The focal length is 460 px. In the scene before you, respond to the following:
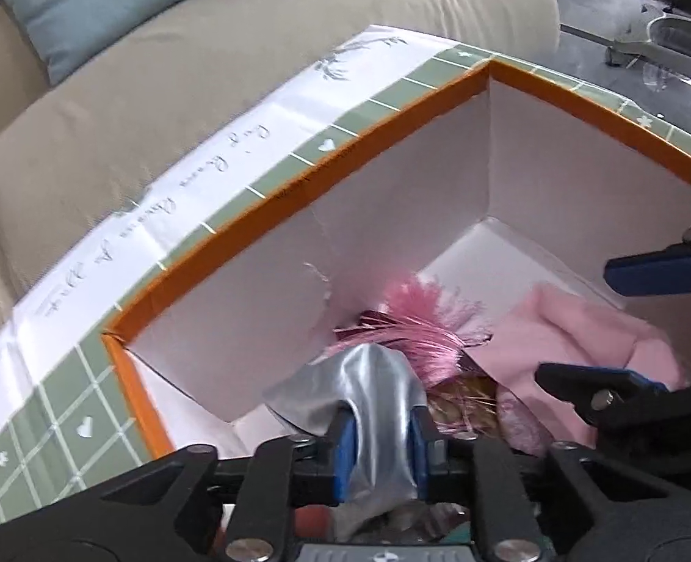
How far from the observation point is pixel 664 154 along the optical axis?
0.474ft

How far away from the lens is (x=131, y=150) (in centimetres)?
44.6

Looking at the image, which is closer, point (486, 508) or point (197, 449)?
point (486, 508)

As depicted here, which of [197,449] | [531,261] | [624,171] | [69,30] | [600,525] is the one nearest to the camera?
[600,525]

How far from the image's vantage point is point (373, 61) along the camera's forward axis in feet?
1.427

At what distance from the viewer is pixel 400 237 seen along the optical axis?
0.761 feet

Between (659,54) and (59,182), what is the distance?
1.335 metres

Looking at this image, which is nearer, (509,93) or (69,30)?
(509,93)

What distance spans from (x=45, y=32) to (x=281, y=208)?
2.791ft

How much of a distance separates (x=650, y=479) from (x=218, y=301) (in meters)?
0.156

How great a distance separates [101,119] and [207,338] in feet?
1.539

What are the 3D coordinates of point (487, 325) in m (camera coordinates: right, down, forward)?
(0.076, 0.024, 0.236)

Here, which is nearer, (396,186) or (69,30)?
(396,186)

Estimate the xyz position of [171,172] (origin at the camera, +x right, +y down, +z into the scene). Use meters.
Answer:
(-0.165, -0.103, 0.402)

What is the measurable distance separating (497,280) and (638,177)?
0.106m

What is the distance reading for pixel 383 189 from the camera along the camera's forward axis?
201mm

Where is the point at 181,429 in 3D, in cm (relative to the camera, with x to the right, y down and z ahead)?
(-6.1, 5.3, 15.2)

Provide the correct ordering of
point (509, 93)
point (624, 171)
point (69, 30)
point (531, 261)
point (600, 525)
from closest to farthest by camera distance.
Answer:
point (600, 525), point (624, 171), point (509, 93), point (531, 261), point (69, 30)

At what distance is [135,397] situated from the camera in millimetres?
133

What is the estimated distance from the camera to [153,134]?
1.487 feet

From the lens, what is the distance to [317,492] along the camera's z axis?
3.63 inches

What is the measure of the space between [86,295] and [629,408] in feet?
1.211

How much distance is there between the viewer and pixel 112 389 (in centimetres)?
27.1
